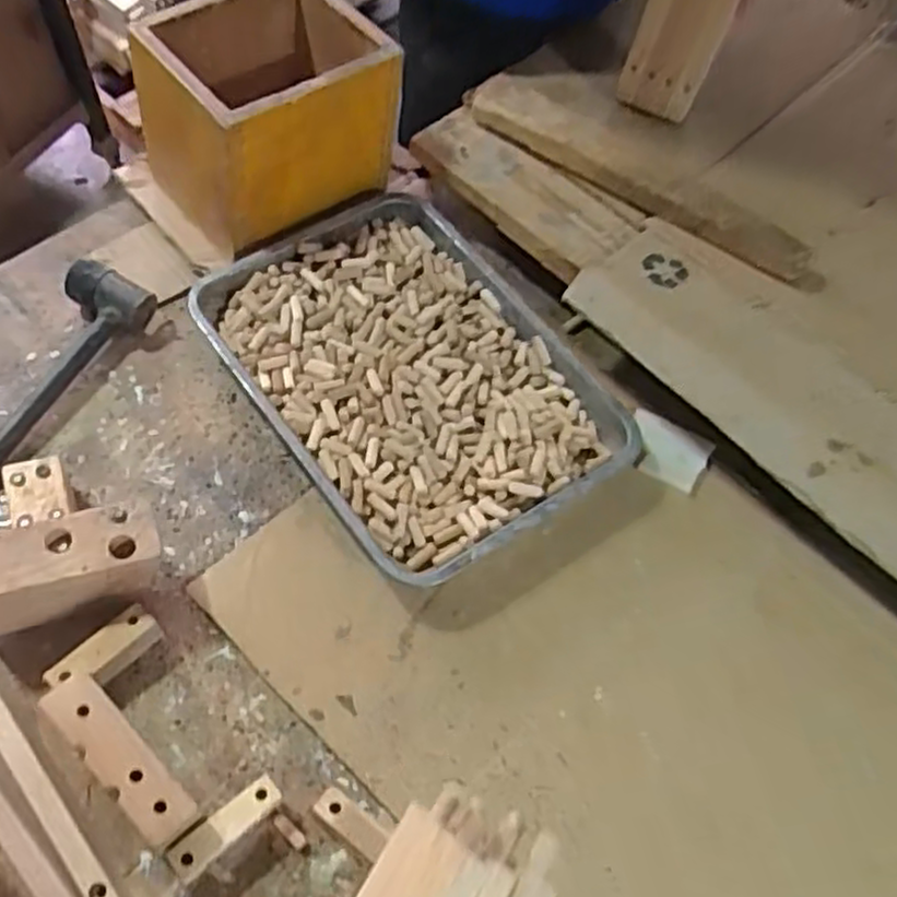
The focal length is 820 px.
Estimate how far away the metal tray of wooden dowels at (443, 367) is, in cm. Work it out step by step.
Endpoints: (306, 227), (532, 530)
Actual span ≈ 37.1 cm
Span in the image = √((532 − 306)² + (530 − 227)²) = 378 px
Distance from the camera = focal length × actual span ÷ span in the image = 820 × 37.1 ÷ 378 = 80.5 cm
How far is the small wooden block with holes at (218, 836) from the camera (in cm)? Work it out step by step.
Endpoints: (175, 871), (278, 787)
Actual span ≈ 10.3 cm
Span in the image = √((278 − 175)² + (871 − 787)²) = 133 px
Distance from the camera = focal length × actual span ÷ span in the image = 820 × 10.3 ÷ 133 = 63.5 cm
